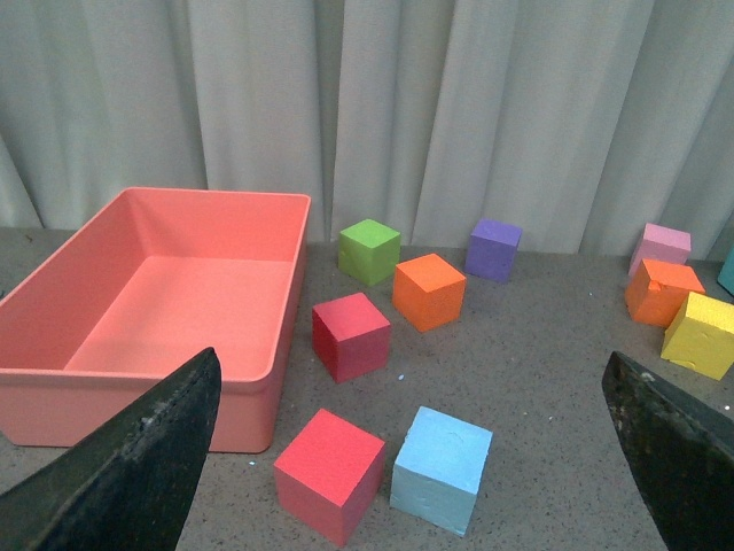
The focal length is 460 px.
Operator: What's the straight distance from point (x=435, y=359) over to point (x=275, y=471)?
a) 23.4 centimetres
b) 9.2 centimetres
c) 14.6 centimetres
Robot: a
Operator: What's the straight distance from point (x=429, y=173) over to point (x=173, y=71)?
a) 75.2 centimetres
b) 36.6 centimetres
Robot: b
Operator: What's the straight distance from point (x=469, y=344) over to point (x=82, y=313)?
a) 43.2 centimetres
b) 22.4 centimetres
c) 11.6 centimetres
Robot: a
